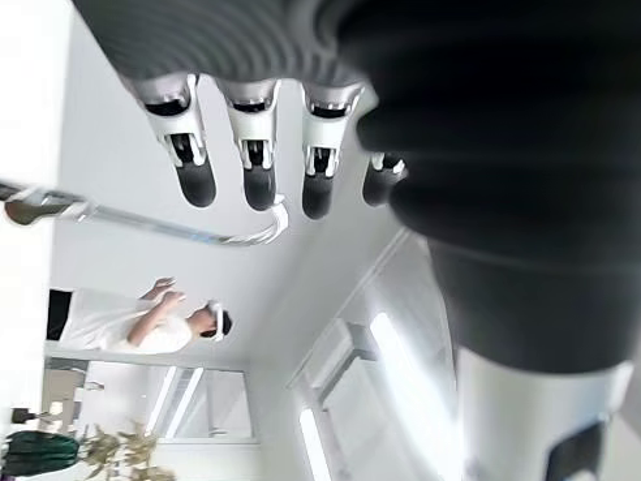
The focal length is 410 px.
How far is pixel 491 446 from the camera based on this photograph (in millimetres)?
71

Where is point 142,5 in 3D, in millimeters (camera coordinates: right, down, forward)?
(-29, -38, 72)

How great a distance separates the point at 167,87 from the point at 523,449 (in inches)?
4.74

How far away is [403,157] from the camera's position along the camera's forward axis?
70mm

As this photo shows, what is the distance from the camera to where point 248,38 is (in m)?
0.08

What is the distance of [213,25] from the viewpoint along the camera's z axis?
0.242 feet

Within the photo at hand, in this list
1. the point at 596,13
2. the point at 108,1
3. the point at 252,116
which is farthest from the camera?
the point at 252,116

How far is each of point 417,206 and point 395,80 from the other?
19mm

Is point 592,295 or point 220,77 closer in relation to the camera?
point 592,295

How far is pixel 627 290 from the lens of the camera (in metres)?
0.05

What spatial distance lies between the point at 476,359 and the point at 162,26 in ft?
0.26

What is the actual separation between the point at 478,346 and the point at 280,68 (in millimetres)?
65

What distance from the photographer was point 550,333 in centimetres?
5.7

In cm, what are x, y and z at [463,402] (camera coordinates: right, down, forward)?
(2.7, 3.1, 7.4)

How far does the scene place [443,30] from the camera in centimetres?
5.6

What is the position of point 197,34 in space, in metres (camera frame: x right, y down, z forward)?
(-0.022, -0.036, 0.077)

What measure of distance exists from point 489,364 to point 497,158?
32mm

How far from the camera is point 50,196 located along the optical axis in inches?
21.31

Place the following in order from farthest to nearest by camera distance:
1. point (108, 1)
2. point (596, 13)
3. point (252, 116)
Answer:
point (252, 116), point (108, 1), point (596, 13)

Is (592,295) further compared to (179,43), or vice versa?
(179,43)

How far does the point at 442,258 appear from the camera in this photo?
68 mm

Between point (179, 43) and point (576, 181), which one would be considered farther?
point (179, 43)

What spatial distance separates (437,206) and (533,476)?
0.05 metres
